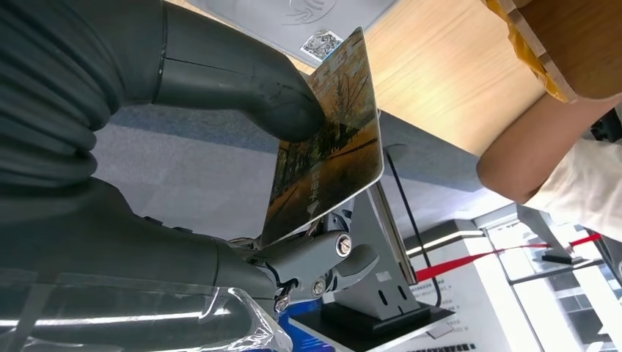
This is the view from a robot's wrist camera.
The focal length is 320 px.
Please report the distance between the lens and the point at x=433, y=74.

12.2 in.

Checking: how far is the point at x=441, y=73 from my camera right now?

12.3 in.

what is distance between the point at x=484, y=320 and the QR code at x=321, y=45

202.6 in.

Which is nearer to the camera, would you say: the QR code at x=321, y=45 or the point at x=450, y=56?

The QR code at x=321, y=45.

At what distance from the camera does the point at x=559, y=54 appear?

5.7 in.

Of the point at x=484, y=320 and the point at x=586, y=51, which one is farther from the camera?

The point at x=484, y=320.

